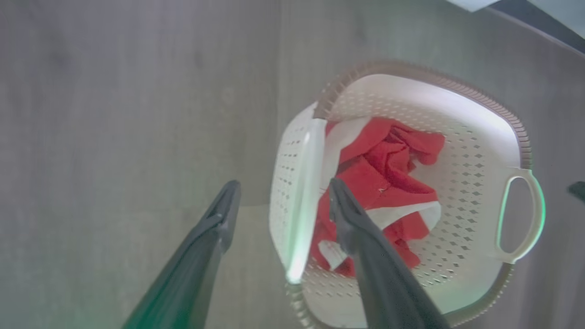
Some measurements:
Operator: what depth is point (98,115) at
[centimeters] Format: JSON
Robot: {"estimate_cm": 23.9}
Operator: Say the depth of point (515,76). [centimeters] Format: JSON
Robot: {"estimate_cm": 49.4}
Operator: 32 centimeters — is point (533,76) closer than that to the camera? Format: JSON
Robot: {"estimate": false}
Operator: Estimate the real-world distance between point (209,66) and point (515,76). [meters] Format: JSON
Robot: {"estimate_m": 0.665}
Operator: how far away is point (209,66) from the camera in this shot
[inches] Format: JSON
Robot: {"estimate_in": 10.6}
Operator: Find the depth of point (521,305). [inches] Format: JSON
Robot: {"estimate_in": 21.4}
